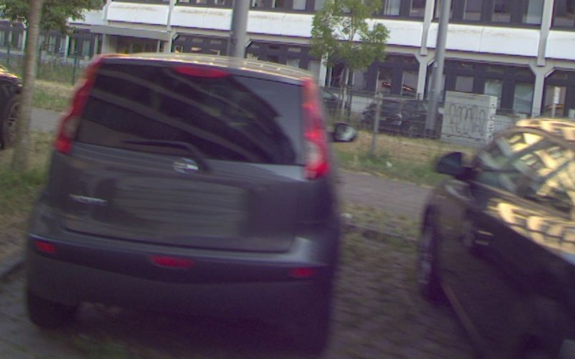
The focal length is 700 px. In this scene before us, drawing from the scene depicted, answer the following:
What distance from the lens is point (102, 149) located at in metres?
3.56

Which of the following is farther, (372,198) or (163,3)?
(163,3)

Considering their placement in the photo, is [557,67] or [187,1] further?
[187,1]

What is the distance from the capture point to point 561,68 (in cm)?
3041

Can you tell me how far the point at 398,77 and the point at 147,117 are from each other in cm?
3278

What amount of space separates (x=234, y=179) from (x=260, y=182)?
0.14 m

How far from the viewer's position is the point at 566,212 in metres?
2.85

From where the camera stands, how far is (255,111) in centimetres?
358

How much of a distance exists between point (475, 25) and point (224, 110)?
3136cm

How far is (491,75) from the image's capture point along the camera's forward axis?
32618mm

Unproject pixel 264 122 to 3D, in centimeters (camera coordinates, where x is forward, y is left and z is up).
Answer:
(380, 12, 29)

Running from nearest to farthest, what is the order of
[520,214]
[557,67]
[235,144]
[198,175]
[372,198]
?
[520,214] → [198,175] → [235,144] → [372,198] → [557,67]

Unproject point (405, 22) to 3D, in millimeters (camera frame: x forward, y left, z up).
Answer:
(34990, -6060, 7703)

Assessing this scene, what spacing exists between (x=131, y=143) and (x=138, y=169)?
0.43 ft

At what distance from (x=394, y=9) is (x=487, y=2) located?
525 centimetres

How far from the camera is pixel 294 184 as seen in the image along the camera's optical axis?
3.52m

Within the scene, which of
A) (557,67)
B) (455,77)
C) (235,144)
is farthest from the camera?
(455,77)

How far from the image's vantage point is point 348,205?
7564 millimetres

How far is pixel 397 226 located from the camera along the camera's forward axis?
275 inches

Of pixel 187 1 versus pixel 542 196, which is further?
pixel 187 1

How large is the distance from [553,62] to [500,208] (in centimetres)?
2977

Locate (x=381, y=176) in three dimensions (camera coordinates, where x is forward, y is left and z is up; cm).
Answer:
(1056, -143, 4)

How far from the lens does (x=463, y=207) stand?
13.7 ft
